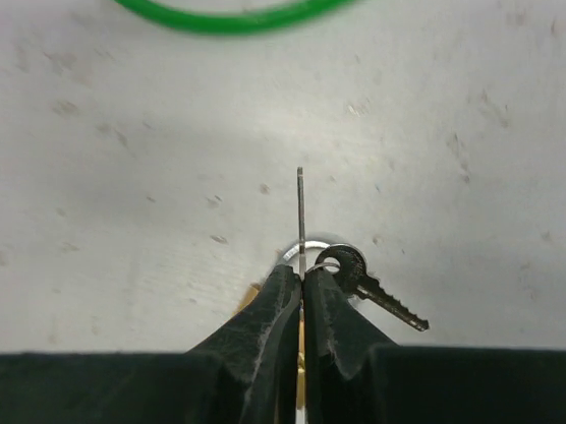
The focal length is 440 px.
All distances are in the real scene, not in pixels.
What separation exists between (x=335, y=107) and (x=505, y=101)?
0.10 meters

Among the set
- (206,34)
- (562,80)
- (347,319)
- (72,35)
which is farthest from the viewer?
(72,35)

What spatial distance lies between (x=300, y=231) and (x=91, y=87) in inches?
7.04

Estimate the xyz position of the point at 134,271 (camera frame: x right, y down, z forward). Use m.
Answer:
(-0.101, 0.042, 0.310)

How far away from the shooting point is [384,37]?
26.4 cm

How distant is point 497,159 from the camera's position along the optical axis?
0.816 feet

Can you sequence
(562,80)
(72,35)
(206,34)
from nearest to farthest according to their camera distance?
(562,80)
(206,34)
(72,35)

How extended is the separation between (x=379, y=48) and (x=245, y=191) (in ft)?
0.40

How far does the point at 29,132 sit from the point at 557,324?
1.222ft

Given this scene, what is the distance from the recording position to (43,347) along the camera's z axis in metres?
0.33

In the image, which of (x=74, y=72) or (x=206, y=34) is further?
(x=74, y=72)

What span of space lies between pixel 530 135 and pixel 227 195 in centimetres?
18.7

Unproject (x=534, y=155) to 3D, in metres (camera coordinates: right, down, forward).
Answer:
(0.144, -0.033, 0.244)

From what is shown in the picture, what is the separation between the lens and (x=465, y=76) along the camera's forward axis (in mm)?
253

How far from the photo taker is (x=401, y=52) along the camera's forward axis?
262mm

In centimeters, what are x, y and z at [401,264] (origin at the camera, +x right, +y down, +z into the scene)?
(7.2, 3.2, 26.4)

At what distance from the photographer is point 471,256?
25.3cm

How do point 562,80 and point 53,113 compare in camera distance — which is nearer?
point 562,80

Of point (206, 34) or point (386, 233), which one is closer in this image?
point (386, 233)

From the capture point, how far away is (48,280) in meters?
0.33

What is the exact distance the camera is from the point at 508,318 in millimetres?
248

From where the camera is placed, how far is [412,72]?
0.26 meters

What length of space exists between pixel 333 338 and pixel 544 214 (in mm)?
213
